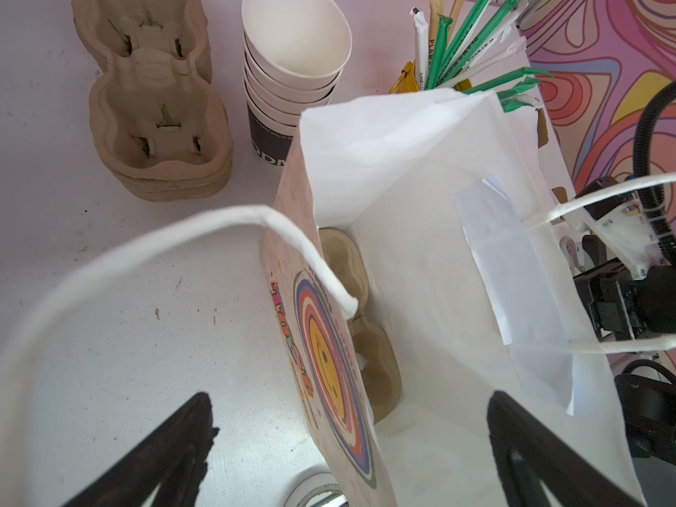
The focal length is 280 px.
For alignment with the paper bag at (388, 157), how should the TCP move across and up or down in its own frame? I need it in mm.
It's 26 mm to the right and 54 mm up.
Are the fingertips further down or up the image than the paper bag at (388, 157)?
In the image, the fingertips appear further down.
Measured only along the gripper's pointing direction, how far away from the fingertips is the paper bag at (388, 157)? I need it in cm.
Still 13.1 cm.
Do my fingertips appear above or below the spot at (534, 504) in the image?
In the image, the fingertips are above the spot at (534, 504).
